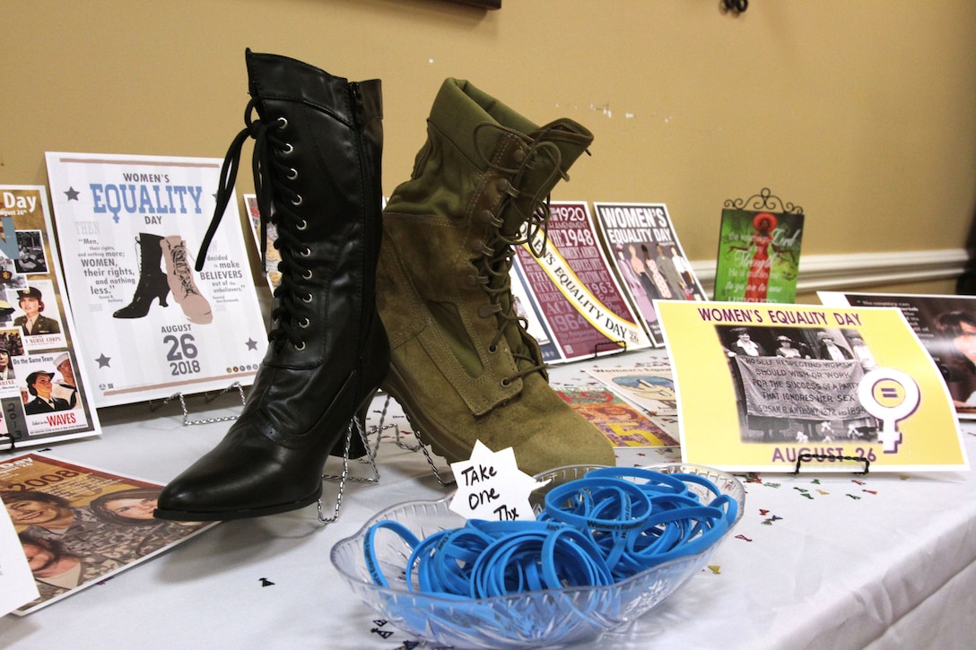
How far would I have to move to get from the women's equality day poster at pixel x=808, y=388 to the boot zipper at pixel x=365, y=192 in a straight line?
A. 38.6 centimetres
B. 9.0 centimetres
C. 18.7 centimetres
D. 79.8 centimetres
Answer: A
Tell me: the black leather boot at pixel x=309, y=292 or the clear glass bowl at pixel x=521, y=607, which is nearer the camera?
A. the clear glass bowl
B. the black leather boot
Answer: A
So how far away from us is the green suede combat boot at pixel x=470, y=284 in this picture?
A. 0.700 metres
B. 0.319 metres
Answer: A
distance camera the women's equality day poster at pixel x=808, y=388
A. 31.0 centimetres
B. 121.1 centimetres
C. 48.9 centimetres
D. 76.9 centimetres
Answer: D
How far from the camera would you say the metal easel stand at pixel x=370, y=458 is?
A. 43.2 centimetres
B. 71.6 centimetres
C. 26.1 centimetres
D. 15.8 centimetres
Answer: B
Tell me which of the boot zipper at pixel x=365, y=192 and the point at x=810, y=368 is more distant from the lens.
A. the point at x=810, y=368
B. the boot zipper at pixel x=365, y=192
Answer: A
